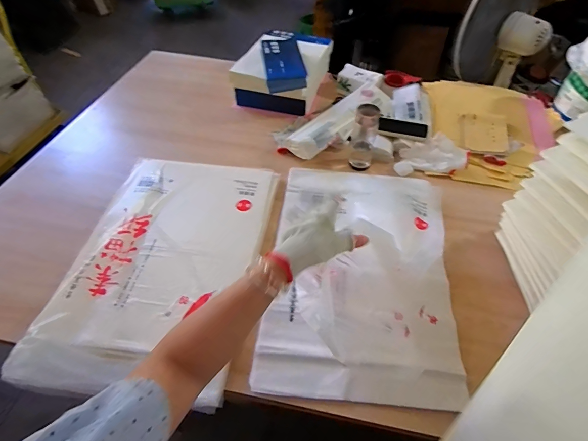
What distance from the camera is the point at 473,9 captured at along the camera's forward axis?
1.134 metres

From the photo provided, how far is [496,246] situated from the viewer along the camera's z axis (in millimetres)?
781

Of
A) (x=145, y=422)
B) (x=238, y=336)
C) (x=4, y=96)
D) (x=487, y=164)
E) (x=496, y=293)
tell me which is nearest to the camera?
(x=145, y=422)

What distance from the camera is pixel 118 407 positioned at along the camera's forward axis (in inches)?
11.86

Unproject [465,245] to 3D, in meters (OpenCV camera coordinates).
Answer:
(0.421, 0.061, 0.798)

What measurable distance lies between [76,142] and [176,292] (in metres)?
0.640

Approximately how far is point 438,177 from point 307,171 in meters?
0.383

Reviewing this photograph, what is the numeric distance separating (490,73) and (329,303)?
1.281m

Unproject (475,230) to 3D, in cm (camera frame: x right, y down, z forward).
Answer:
(46.2, 2.5, 82.8)

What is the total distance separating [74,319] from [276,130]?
75.1cm

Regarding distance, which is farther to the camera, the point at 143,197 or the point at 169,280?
the point at 143,197

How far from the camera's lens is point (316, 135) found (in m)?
0.988

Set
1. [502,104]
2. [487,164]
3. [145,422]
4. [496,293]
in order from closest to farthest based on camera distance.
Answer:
[145,422], [496,293], [487,164], [502,104]

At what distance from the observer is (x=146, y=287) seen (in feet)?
2.406

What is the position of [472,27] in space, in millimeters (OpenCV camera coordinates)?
(706, -761, 1279)

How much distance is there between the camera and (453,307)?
0.711 m

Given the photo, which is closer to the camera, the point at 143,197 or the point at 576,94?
the point at 143,197

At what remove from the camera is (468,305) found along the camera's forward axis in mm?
698

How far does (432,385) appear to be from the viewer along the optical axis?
58.1 cm

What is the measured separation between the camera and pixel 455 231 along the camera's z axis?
0.831 meters

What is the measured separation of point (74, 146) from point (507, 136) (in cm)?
133.7

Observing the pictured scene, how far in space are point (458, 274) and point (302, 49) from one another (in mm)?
892

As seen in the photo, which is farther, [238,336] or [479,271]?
[479,271]
